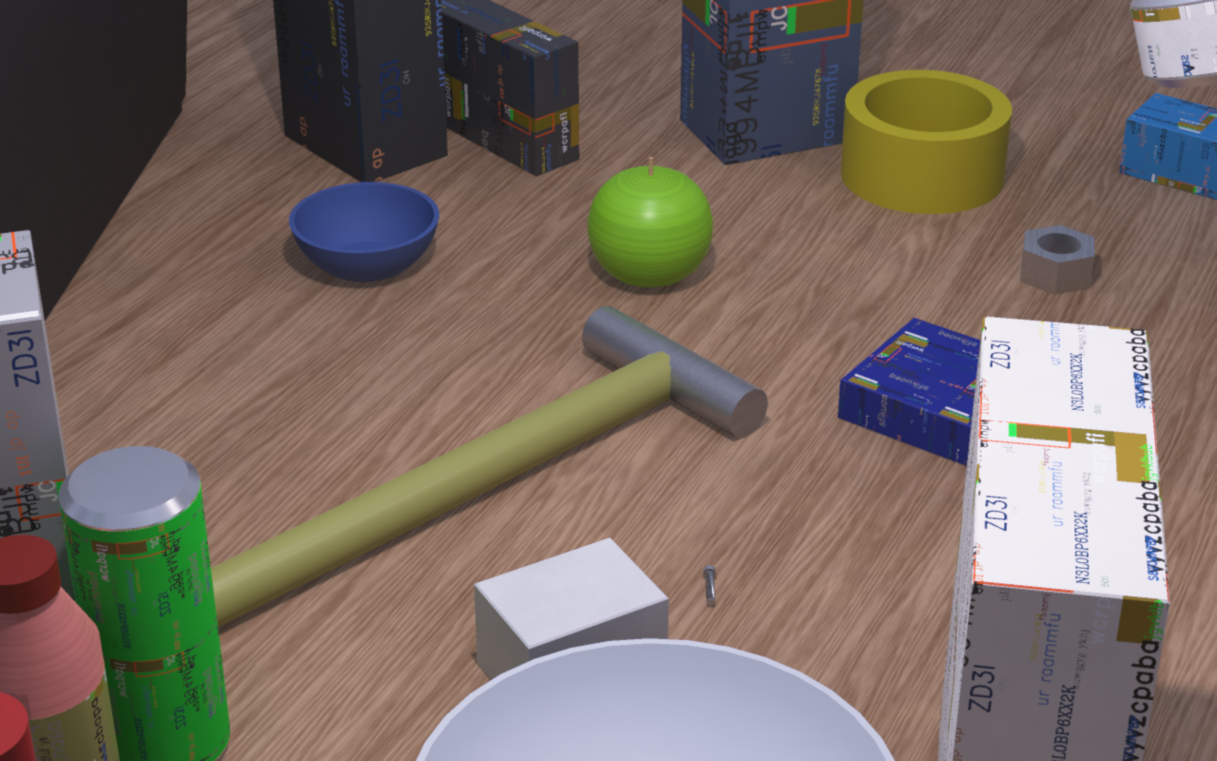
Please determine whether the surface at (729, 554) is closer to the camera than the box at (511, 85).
yep
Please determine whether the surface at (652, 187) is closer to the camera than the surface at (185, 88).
yep
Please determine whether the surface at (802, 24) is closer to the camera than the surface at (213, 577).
nope
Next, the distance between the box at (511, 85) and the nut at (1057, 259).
around 0.34 m
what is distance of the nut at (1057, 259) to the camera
around 1.21 m
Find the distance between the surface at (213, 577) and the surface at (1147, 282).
around 0.56 m
